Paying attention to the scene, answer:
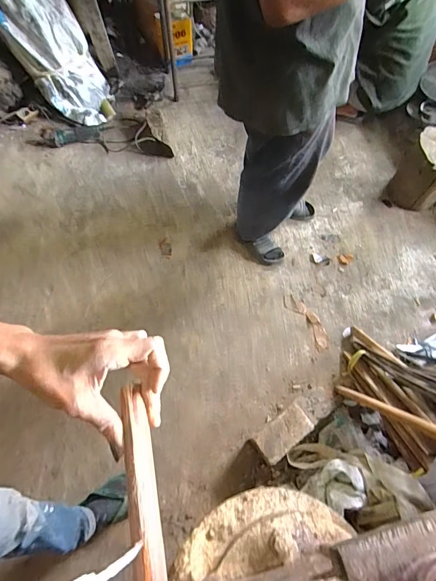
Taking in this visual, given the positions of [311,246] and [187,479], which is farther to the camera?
[311,246]

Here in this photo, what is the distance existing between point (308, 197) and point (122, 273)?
875 mm

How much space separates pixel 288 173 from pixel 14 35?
59.21 inches

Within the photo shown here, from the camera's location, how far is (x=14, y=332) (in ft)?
1.170

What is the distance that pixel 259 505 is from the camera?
49.7cm

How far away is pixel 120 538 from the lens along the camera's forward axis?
111.7 cm

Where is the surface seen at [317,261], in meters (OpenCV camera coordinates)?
(0.412, -0.121, 1.528)

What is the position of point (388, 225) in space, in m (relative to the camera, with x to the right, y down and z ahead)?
(0.765, -0.294, 1.642)

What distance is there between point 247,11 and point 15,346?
30.91 inches

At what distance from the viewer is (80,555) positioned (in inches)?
44.04

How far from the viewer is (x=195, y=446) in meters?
1.205

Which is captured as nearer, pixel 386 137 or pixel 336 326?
pixel 336 326

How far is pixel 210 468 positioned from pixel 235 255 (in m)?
0.767

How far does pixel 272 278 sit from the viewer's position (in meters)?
1.480

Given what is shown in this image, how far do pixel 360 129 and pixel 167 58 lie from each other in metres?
1.136

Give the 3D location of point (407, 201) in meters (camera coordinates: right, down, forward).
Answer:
(0.855, -0.403, 1.634)

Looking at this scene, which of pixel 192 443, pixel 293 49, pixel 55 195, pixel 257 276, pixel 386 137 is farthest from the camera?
pixel 386 137

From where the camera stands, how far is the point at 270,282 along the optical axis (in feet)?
4.830

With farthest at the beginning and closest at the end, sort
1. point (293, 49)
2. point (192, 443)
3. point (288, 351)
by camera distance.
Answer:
1. point (288, 351)
2. point (192, 443)
3. point (293, 49)

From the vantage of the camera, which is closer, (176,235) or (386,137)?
(176,235)

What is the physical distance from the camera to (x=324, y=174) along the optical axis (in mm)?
1771

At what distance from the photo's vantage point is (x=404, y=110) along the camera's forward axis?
1.904 meters

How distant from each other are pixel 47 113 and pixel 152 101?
0.523 m
